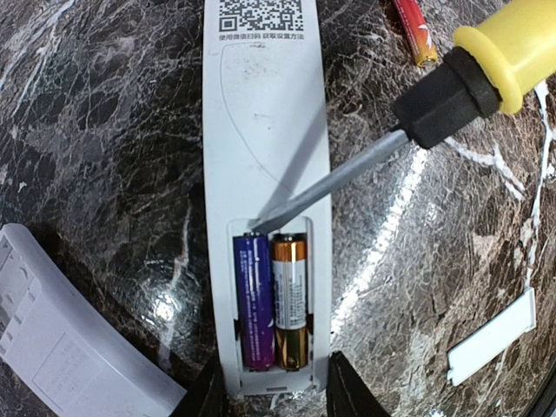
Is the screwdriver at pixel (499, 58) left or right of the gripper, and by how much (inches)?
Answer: 1.4in right or so.
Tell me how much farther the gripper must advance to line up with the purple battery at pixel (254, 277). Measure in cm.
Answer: Approximately 0.6cm.
